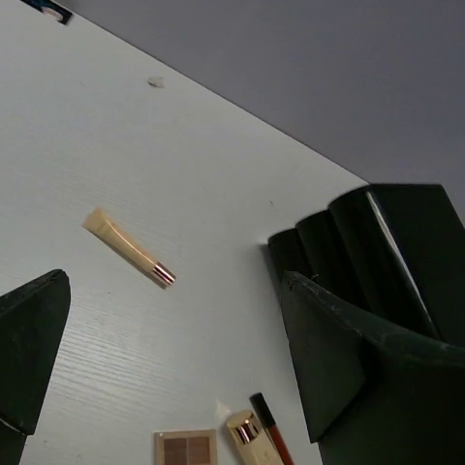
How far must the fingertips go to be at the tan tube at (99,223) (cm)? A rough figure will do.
32 cm.
